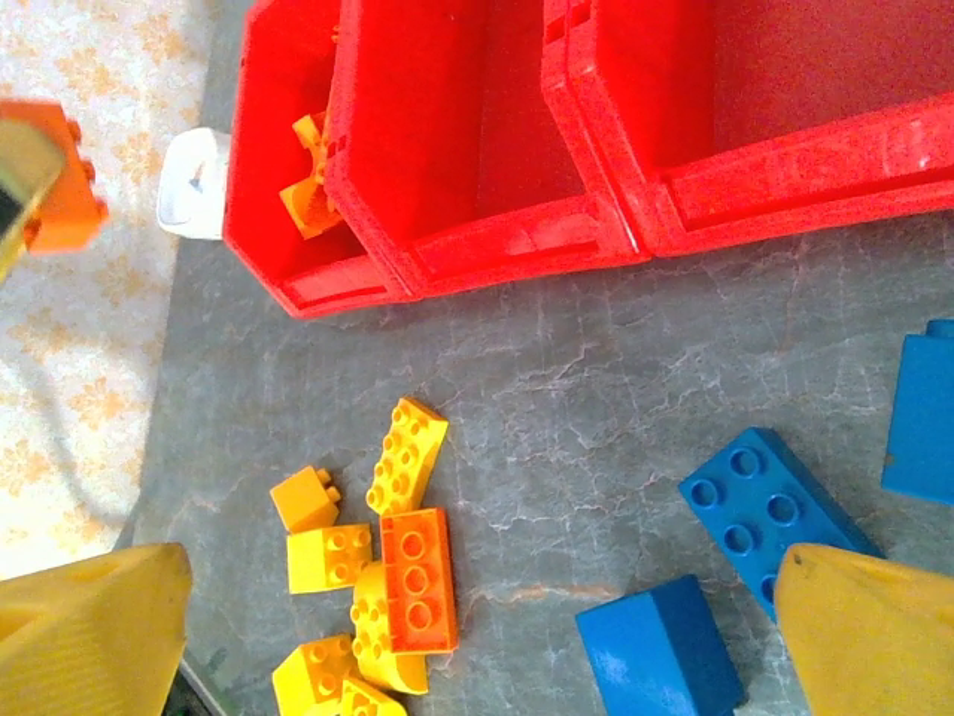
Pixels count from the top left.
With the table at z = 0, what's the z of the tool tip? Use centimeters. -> 13.2 cm
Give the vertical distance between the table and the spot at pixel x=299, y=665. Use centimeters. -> 3.2 cm
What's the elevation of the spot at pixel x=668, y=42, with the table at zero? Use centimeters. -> 4.0 cm
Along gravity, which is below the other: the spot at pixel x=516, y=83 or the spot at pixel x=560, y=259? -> the spot at pixel x=516, y=83
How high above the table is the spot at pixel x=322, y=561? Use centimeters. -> 3.2 cm
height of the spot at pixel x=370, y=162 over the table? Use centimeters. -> 6.8 cm
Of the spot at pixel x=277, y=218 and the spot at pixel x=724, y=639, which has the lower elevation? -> the spot at pixel x=724, y=639
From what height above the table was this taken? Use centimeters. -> 20.3 cm
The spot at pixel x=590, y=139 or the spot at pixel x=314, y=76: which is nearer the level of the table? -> the spot at pixel x=314, y=76
